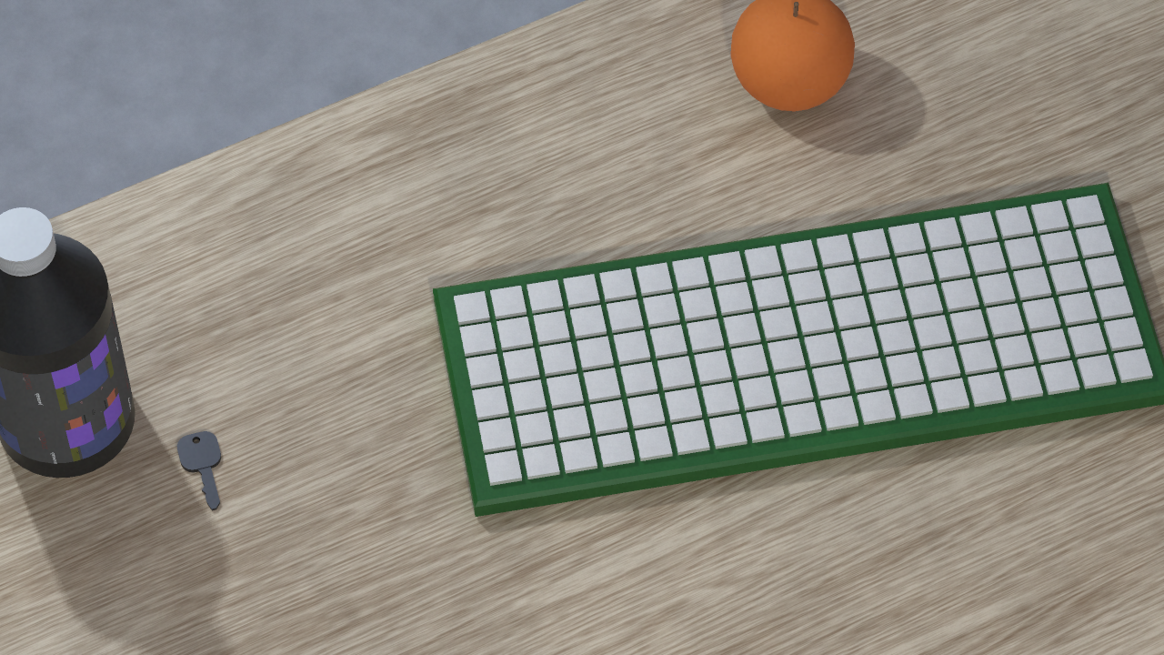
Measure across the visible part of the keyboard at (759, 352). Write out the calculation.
Actual size ≈ 35.7 cm
Edge pixels: (454, 402), (1141, 290)
Apparent size = √((1141 − 454)² + (402 − 290)²) = 696 px
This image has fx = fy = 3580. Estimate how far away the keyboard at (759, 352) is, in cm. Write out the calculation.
Depth = focal length × actual size ÷ apparent size = 3580 × 35.7 ÷ 696 = 183.6 cm
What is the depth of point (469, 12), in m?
3.115
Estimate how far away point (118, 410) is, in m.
1.778
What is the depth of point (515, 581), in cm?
176.4
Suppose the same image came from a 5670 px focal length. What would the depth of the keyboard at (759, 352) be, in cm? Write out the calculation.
Depth = focal length × actual size ÷ apparent size = 5670 × 35.7 ÷ 696 = 290.8 cm
